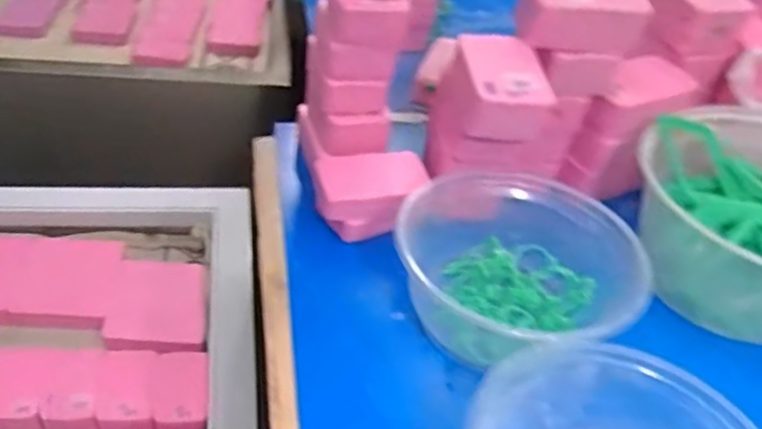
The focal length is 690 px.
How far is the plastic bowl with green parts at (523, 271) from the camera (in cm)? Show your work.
Endpoints: (405, 271), (651, 271)
Real size: about 14.3 cm
Apparent size = 651 - 405 = 246 px
Depth = focal length * real size / apparent size = 690 * 14.3 / 246 = 40.1 cm
